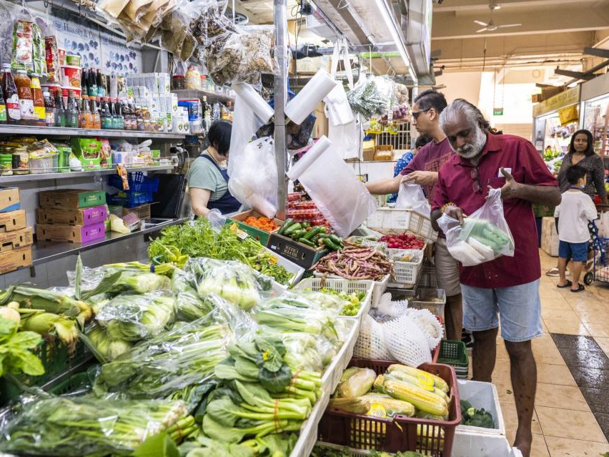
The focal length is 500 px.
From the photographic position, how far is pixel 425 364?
252 cm

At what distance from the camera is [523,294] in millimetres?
2950

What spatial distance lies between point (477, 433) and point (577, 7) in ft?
51.4

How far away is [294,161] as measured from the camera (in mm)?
5146

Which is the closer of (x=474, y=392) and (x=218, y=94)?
(x=474, y=392)

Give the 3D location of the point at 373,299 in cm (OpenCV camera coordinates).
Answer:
(41, 42, 296)

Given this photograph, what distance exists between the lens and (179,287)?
6.81 ft

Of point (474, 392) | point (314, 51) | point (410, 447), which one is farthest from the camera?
point (314, 51)

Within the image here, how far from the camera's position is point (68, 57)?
13.8 feet

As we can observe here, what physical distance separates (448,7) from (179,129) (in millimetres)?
9790

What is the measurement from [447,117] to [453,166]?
15.0 inches

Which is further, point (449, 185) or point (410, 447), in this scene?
point (449, 185)

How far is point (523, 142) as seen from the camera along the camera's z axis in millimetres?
2958

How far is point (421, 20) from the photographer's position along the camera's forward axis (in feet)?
19.6

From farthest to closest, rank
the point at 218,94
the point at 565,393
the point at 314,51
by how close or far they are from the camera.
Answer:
the point at 218,94 > the point at 314,51 > the point at 565,393

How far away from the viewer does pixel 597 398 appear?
13.1 feet

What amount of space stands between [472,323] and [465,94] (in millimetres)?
23807

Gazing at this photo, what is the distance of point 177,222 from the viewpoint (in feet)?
18.5

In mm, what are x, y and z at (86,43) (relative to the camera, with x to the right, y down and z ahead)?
(-2219, -1888, 5123)

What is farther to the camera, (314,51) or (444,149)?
(314,51)

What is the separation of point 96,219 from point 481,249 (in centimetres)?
340

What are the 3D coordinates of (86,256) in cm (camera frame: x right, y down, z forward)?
(-204, 26, 470)

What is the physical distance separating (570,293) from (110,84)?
6461 mm
